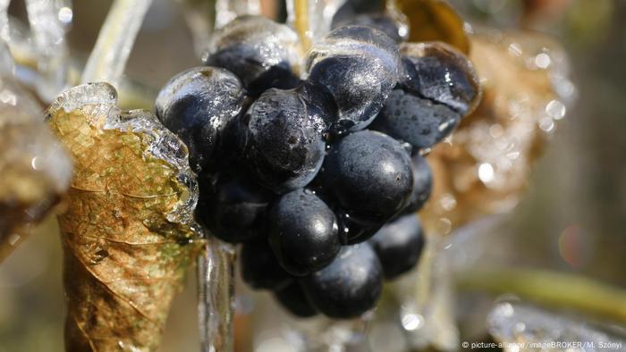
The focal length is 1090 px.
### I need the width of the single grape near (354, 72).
1.4cm

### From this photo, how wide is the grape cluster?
4.1cm

